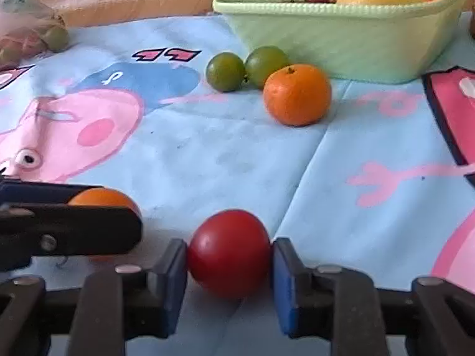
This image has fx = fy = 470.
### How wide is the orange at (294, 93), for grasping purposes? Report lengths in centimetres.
I'd say 3.8 cm.

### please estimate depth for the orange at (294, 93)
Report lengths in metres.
About 0.248 m.

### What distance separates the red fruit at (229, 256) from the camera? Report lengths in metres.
About 0.139 m.

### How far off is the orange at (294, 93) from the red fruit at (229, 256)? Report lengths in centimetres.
13.0 cm

